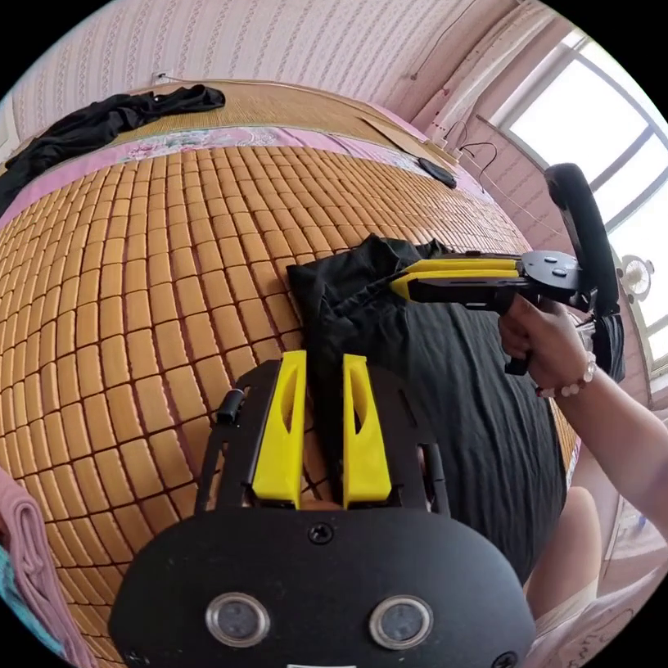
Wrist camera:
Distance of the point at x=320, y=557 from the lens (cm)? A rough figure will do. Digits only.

4

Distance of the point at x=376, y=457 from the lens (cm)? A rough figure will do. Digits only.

7

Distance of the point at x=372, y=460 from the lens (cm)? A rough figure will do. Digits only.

7

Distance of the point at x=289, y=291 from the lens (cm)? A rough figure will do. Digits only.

23

